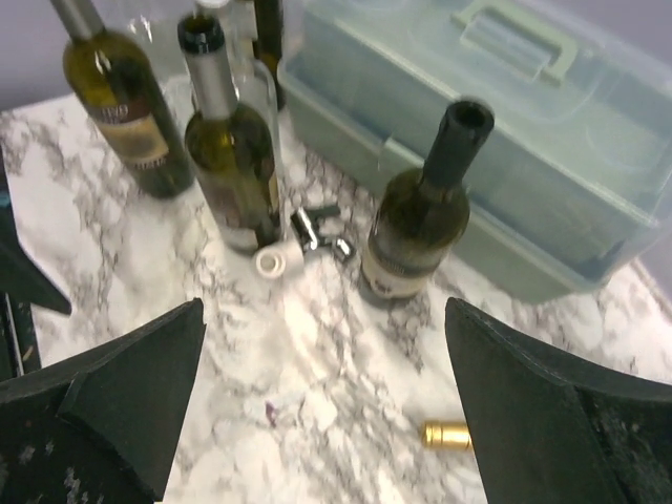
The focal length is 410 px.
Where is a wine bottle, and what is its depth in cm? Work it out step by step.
Position in the image: (227, 137)
Edges: (187, 146), (261, 119)
Size in the image = √((261 − 187)² + (146 − 119)²) = 79 px
True size ≈ 6.5 cm
Distance from the camera = focal length × true size / size in the image = 410 × 6.5 / 79 = 33.7 cm
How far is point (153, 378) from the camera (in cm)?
10.9
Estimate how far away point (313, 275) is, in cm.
50.5
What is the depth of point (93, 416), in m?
0.083
